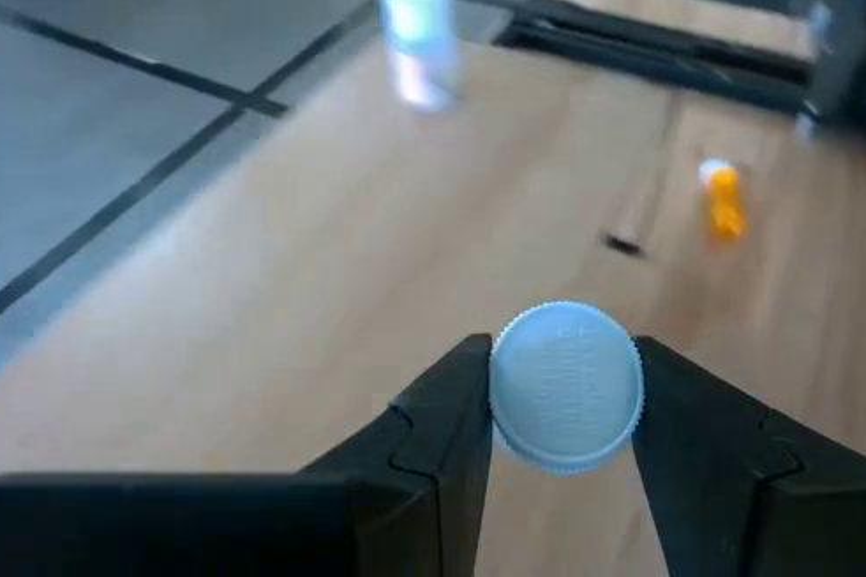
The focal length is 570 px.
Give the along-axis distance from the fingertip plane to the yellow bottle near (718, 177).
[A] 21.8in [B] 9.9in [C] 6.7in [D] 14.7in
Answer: D
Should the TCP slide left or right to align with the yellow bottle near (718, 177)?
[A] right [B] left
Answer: A
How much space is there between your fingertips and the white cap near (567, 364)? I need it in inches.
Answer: 0.6in.
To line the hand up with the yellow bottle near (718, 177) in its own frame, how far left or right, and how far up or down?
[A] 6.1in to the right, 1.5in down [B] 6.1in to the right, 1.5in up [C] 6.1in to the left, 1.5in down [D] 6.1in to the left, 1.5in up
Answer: A
